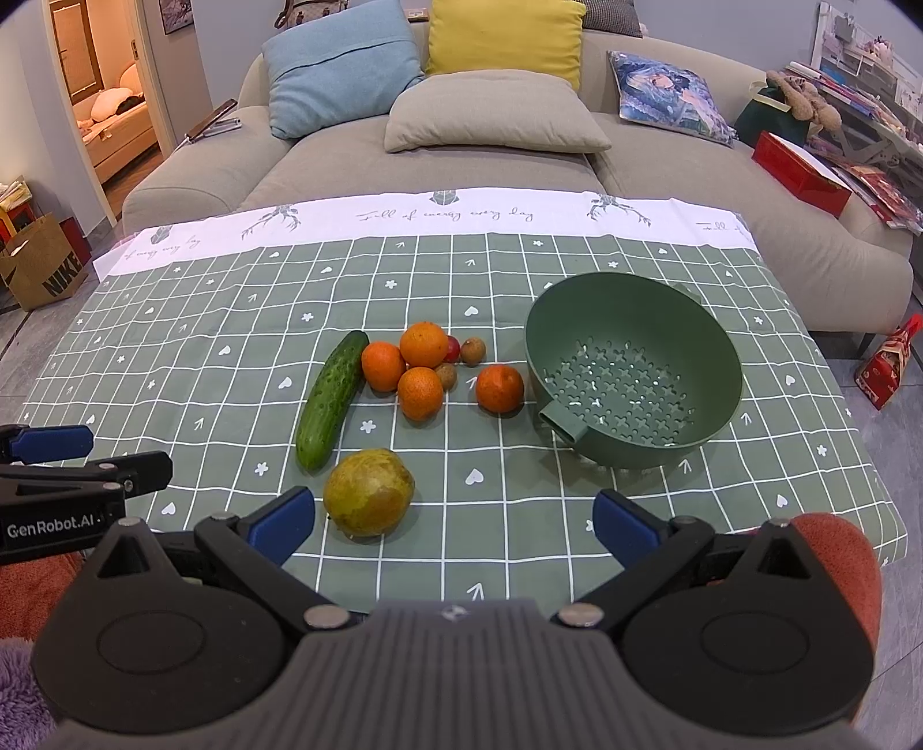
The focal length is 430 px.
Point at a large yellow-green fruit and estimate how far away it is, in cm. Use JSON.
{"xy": [370, 488], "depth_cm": 28.6}
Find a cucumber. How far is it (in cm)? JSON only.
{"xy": [338, 381], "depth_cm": 37.9}
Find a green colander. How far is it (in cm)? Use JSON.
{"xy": [636, 376], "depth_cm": 41.1}
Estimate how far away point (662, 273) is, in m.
0.520
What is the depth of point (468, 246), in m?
0.562
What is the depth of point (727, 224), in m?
0.613
